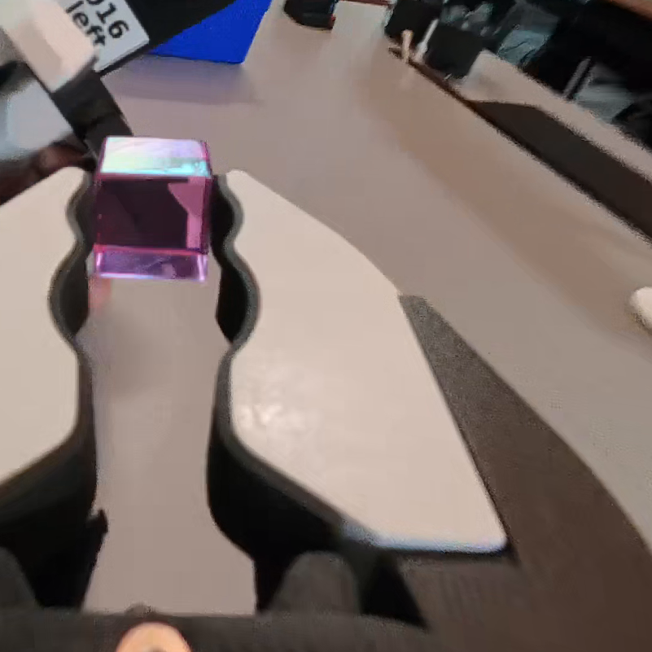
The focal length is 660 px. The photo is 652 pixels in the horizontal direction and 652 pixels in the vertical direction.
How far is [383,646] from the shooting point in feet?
0.197

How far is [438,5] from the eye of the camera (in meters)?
0.741

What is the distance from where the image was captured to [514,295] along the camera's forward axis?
0.419 metres

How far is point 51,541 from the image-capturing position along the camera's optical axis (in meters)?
0.075

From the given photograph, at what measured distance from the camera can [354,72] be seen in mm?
622

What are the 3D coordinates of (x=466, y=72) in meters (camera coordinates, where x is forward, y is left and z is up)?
(0.712, -0.140, 0.272)

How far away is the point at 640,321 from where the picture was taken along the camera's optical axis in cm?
44.7

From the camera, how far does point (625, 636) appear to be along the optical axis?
71 mm

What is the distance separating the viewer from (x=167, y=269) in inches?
5.25

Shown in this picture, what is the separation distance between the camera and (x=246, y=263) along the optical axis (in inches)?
3.99
